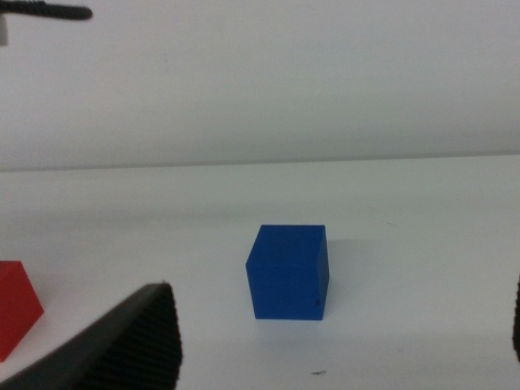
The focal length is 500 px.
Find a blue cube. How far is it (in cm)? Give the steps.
Position in the image: (288, 272)
Edges: (286, 318), (287, 225)
Size in the image = √((287 − 286)² + (318 − 225)²) = 93 px
Actual size ≈ 6.7 cm
Distance = focal length × actual size ÷ size in the image = 500 × 6.7 ÷ 93 = 36.0 cm
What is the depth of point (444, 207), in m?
0.491
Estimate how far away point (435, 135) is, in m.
0.644
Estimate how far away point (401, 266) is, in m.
0.413
